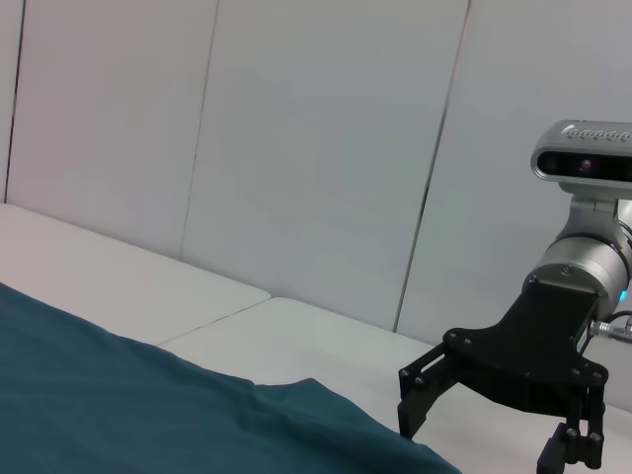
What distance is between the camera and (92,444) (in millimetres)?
459

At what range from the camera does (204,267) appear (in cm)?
100.8

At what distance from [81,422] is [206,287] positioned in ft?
1.395

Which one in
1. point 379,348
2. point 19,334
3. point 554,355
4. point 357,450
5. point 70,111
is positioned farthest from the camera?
point 70,111

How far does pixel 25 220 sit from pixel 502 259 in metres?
0.793

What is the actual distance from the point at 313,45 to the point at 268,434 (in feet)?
1.930

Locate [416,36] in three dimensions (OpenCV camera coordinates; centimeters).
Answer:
(14.7, -28.3, 83.5)

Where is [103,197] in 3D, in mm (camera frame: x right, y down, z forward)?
(-365, -76, 1070)

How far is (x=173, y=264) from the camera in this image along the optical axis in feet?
3.247

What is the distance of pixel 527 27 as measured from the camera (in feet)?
2.558

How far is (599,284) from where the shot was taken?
0.463 metres

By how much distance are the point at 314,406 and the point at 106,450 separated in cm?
20.2

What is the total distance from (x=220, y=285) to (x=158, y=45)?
40.8 cm

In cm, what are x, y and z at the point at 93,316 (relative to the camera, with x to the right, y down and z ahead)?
(-25.2, 8.8, 70.6)

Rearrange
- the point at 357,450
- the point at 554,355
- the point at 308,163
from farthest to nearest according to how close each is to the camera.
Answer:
the point at 308,163 → the point at 357,450 → the point at 554,355

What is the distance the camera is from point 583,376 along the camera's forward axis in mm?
386

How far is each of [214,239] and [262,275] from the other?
10.2cm

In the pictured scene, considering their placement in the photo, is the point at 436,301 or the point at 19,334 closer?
the point at 19,334

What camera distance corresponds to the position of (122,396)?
537 mm

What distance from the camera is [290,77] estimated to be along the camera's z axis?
910mm

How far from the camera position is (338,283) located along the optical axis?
3.011 ft

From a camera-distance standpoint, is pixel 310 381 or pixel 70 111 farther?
pixel 70 111

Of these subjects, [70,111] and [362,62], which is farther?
[70,111]
